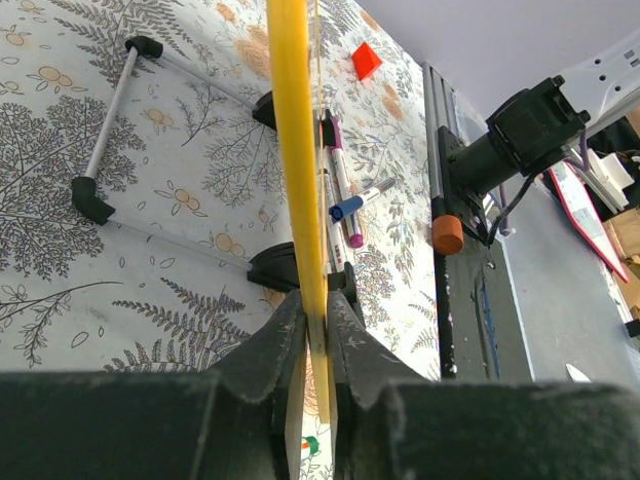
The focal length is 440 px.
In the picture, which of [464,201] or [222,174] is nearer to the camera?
[222,174]

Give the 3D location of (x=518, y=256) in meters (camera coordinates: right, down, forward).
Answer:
(0.264, 0.022, 0.584)

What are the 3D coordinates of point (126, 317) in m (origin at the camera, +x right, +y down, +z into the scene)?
(-0.089, 0.035, 0.202)

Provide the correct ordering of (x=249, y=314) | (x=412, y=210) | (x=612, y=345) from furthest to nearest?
(x=612, y=345) → (x=412, y=210) → (x=249, y=314)

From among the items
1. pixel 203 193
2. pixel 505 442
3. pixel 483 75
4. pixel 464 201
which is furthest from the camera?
pixel 483 75

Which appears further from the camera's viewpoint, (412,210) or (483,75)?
(483,75)

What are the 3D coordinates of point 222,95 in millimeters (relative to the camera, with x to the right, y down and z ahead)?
(-74, -110, 338)

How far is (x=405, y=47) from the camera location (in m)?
0.770

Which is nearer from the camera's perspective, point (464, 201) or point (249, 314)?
point (249, 314)

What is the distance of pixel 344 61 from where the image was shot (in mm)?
536

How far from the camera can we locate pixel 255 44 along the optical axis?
1.351 ft

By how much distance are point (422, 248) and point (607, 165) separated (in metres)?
1.272

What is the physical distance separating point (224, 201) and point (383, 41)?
0.518 meters

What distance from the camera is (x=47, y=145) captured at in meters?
0.219

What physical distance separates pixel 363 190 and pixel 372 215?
0.027 m

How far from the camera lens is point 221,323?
0.234 metres

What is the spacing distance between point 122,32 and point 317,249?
0.918 feet

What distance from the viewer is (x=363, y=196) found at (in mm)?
361

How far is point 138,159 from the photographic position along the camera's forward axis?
0.253 metres

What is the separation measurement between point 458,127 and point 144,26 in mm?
524

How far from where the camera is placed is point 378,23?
29.27 inches

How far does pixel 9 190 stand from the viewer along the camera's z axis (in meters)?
0.196

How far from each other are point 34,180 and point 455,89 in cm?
76.1
